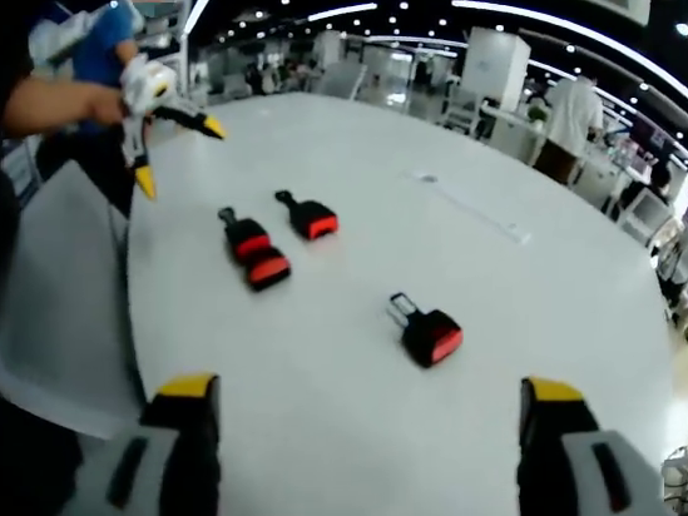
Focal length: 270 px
Prompt: please estimate depth for point 444,466
Reply in plain English.
Response: Around 16.3 cm.

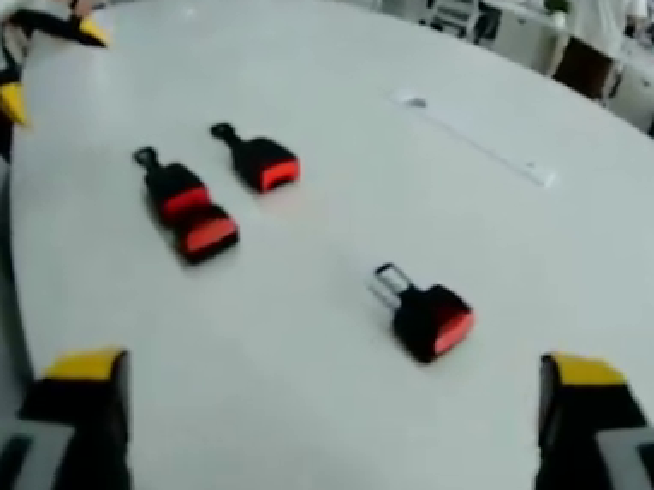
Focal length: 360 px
Prompt: please estimate depth for point 130,91
Reply in plain English.
Response: Around 54.2 cm.

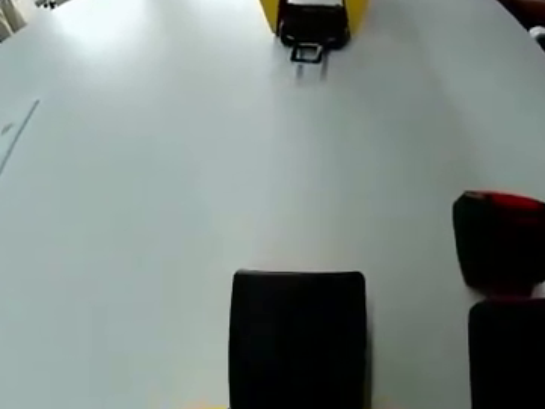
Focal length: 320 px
Prompt: please estimate depth for point 94,347
Reply in plain English.
Response: Around 13.3 cm.

